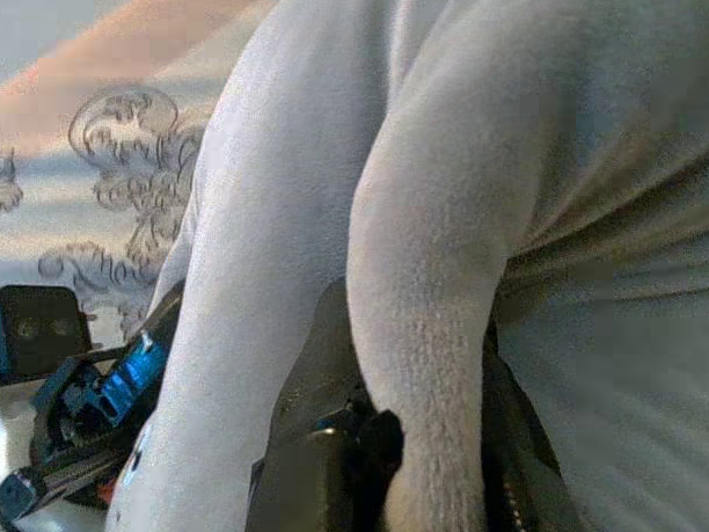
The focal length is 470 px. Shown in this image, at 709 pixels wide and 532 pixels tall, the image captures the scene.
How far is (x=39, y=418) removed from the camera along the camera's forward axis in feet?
0.596

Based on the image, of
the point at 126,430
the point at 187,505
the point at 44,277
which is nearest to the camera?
the point at 187,505

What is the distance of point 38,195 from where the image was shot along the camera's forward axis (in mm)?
390

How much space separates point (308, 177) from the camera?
4.01 inches

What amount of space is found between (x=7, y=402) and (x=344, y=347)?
194 mm

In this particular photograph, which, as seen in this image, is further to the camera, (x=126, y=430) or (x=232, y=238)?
(x=126, y=430)

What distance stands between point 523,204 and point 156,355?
149mm

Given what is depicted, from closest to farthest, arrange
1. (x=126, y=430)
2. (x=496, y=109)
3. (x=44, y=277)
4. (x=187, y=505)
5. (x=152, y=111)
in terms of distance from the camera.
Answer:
1. (x=496, y=109)
2. (x=187, y=505)
3. (x=126, y=430)
4. (x=44, y=277)
5. (x=152, y=111)

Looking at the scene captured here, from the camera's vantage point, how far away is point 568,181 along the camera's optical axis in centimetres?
6.5

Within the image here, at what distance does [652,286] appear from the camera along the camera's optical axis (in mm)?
93

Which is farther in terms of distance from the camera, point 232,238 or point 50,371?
point 50,371

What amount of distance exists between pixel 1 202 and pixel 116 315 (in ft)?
0.459

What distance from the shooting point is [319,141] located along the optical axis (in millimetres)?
103

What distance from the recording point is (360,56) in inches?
4.07

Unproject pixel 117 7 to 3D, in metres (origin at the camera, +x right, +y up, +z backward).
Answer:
(-0.253, 0.276, -0.494)

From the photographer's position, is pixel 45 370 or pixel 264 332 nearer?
pixel 264 332

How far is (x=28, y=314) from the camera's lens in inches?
8.04

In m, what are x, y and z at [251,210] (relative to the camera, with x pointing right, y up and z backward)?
(-0.022, 0.012, -0.103)

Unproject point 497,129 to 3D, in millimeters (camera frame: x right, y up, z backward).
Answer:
(18, 18, -60)

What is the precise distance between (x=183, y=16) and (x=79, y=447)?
1.578 ft

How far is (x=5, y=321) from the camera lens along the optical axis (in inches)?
7.75

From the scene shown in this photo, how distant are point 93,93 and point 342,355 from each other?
0.484 metres

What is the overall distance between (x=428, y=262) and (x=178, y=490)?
7.3 cm
